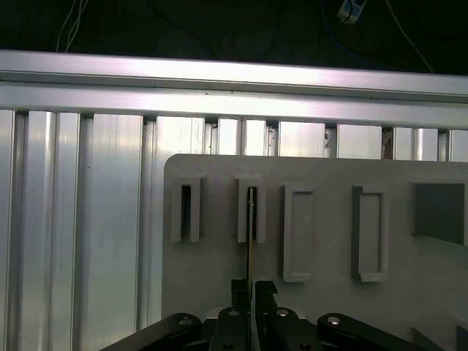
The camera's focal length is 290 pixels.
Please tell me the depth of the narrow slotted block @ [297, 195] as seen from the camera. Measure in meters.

Looks like 0.174 meters.

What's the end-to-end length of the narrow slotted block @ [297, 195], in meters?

I'd put the narrow slotted block @ [297, 195] at 0.058 meters.

